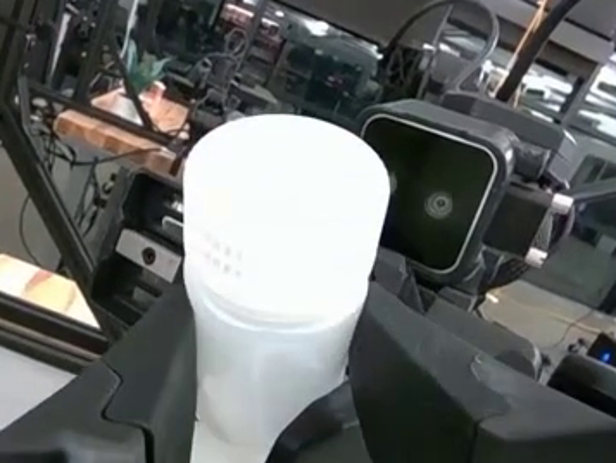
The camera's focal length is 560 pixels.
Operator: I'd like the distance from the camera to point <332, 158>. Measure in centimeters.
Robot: From where the picture was taken, point <332, 158> is about 8.9 cm away.
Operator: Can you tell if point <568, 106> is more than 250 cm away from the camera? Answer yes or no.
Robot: yes
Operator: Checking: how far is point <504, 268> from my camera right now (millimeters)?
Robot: From where the picture was taken, point <504, 268> is about 197 mm away.
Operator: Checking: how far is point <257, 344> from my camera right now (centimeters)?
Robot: From where the picture was taken, point <257, 344> is about 8.9 cm away.
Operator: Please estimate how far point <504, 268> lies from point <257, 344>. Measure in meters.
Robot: Straight-line distance, point <504, 268> to point <257, 344>: 0.130 m.
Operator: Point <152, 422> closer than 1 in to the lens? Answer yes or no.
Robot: no
